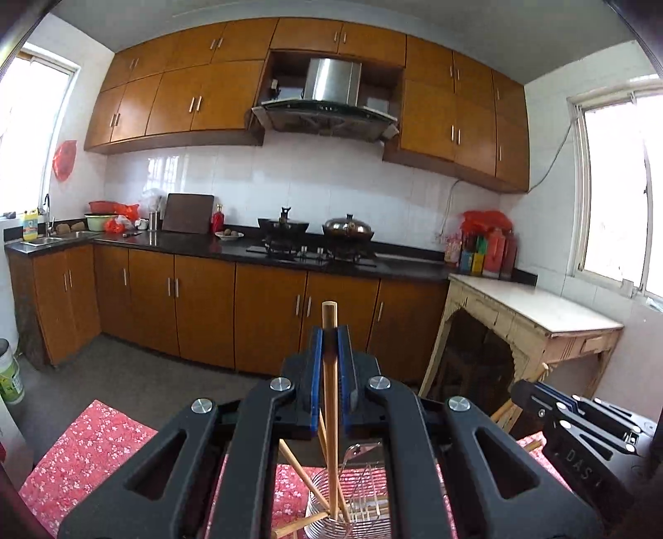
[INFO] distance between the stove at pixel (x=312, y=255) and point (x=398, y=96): 1.17 metres
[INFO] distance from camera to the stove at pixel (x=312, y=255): 1.38 metres
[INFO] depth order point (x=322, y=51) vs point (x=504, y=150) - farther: Point (x=504, y=150)
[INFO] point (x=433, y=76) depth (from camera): 1.21 metres
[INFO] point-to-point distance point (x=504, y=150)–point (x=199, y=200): 2.18 metres
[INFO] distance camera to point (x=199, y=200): 1.60 metres
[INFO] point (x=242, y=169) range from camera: 1.62 metres
